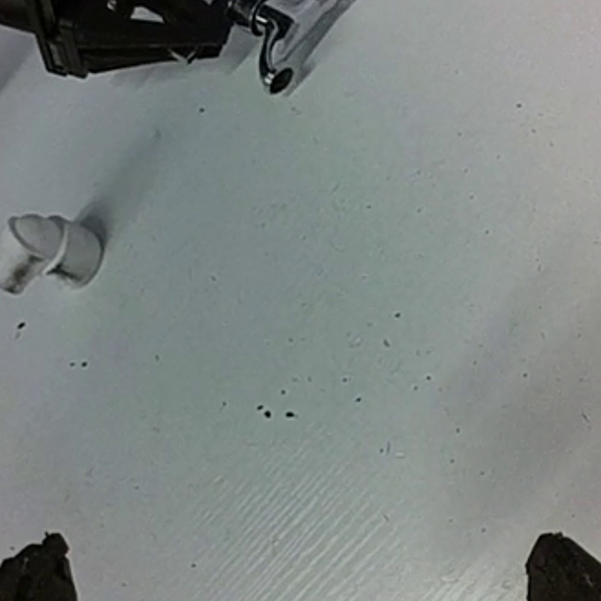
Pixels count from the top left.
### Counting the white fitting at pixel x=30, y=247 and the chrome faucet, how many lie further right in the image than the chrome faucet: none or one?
none

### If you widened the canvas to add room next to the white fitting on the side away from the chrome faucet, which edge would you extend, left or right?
left

